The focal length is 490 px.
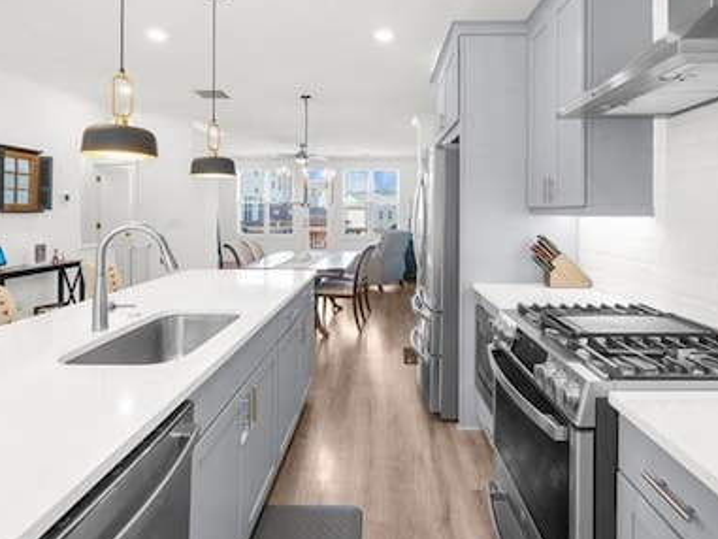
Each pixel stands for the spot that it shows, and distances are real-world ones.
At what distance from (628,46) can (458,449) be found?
225cm

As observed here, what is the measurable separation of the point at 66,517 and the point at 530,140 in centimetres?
269

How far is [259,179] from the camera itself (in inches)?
433

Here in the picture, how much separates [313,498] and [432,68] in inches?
135

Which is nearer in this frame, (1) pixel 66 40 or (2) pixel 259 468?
(2) pixel 259 468

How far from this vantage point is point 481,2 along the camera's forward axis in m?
2.84

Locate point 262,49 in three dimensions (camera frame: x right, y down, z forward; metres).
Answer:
(-0.78, -1.82, 3.92)

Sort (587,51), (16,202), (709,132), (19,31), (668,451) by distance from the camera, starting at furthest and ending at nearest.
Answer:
(16,202), (19,31), (587,51), (709,132), (668,451)

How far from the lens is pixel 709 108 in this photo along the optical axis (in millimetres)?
1704

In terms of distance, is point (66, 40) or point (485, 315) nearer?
point (485, 315)

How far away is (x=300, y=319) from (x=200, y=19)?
2.21m

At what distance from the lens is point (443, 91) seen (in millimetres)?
3499

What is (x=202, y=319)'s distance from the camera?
2.27 metres

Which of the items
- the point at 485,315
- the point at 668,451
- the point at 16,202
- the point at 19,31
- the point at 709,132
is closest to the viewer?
the point at 668,451

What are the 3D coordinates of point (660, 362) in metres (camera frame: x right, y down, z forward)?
(0.85, 0.26, 1.35)

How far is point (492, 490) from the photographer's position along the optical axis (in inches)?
85.5

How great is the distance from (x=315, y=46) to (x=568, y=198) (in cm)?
252

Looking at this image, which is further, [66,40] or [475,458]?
[66,40]

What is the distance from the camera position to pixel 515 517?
6.07 ft

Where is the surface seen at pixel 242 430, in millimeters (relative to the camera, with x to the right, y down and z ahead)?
(-404, 558, 1802)

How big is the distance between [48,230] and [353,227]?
628 centimetres

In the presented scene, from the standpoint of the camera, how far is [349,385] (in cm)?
391

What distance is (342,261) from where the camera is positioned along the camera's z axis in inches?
257
